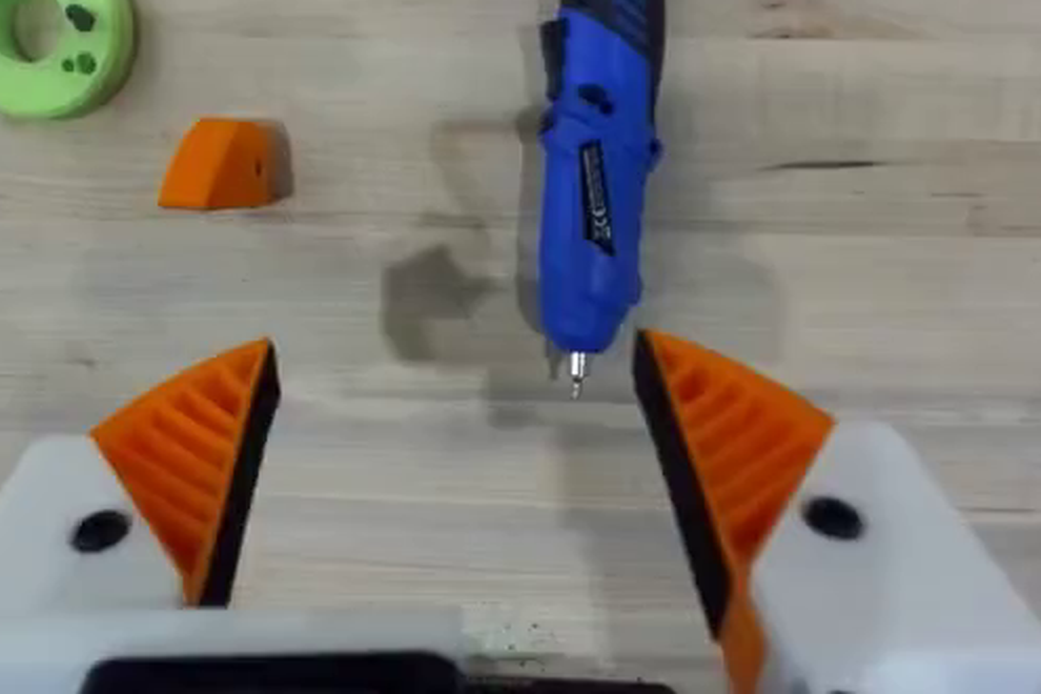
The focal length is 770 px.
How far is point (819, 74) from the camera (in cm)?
36.3
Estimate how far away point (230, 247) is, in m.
0.39
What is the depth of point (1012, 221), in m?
0.37
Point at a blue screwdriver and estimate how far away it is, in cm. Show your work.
Position in the image: (606, 30)
Endpoints: (546, 166), (655, 167)
Apparent span = sqrt((655 - 546)^2 + (167 - 166)^2) = 109 px
Actual span ≈ 4.9 cm
Depth = focal length * actual span / apparent span = 770 * 4.9 / 109 = 34.6 cm
